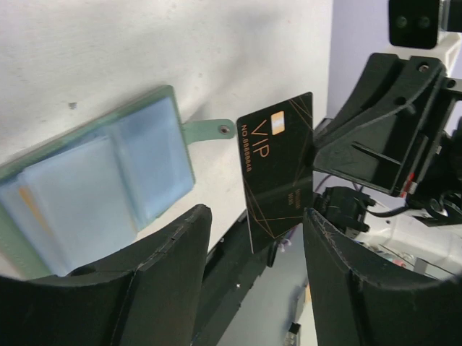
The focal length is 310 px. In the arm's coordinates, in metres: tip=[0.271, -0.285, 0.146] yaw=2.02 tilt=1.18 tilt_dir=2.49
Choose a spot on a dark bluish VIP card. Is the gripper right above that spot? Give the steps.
Dark bluish VIP card: at (275, 129)
Spot straight below the gripper: (70, 165)
Offset right in the picture ≈ 0.032 m
Offset up in the picture ≈ 0.031 m
Picture right, in the arm's axes = (cos(yaw), sin(yaw)) = (cos(2.02), sin(2.02)) = (-0.434, 0.901)
Picture up, in the arm's axes = (-sin(yaw), cos(yaw)) = (-0.901, -0.434)
Move = offset right × picture right + offset up × picture up = 0.032 × (-0.434, 0.901) + 0.031 × (-0.901, -0.434) = (-0.042, 0.015) m
Target = tip + move = (0.271, -0.285) + (-0.042, 0.015) = (0.229, -0.270) m
Length of the move = √((-0.042)² + 0.015²) = 0.045 m
Lined up (within 0.02 m)? 0.045 ≥ 0.02, so no
